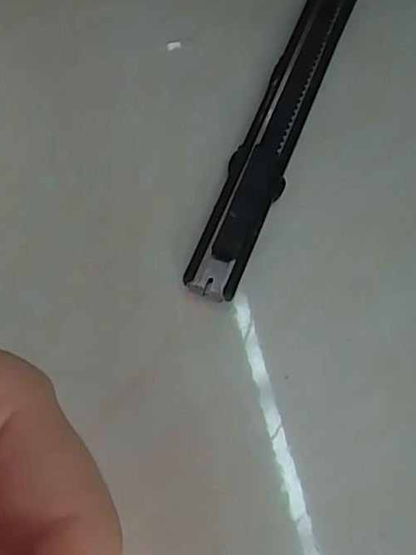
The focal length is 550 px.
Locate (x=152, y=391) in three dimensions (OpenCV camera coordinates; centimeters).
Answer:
(-1.6, 3.2, 15.4)

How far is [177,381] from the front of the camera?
0.506 feet

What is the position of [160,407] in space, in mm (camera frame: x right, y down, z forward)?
(-13, 36, 152)

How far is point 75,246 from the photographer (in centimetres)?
16.8

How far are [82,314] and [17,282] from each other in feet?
0.075

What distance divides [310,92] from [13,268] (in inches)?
4.21

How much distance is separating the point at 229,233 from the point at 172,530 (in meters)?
0.080

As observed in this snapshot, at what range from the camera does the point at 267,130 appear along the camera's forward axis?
169mm

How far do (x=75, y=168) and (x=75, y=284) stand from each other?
3.7 cm

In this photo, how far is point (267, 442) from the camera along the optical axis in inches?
5.88

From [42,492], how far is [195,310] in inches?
3.03

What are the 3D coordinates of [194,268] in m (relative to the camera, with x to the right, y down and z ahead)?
(-0.004, -0.002, 0.154)

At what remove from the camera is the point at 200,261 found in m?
0.155

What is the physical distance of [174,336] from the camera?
158 mm

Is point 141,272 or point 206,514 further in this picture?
point 141,272

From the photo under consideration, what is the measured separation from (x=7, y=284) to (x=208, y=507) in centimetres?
8.6

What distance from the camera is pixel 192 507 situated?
0.145m

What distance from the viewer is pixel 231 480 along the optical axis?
0.479 ft

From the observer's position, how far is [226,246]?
155mm

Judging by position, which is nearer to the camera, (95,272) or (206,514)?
(206,514)
